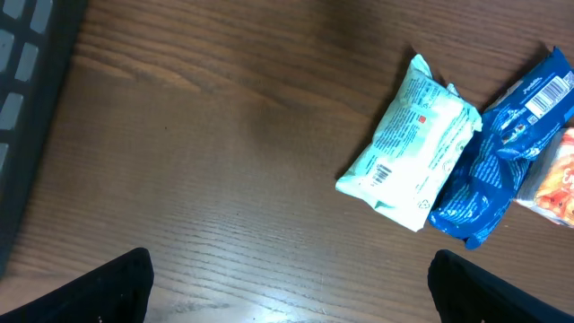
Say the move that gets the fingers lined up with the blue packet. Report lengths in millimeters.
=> Right: 198 millimetres; up: 1 millimetre
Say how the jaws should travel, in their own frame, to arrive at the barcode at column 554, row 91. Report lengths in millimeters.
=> Right: 220 millimetres; up: 20 millimetres; forward: 170 millimetres
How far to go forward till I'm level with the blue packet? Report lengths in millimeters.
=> About 162 millimetres
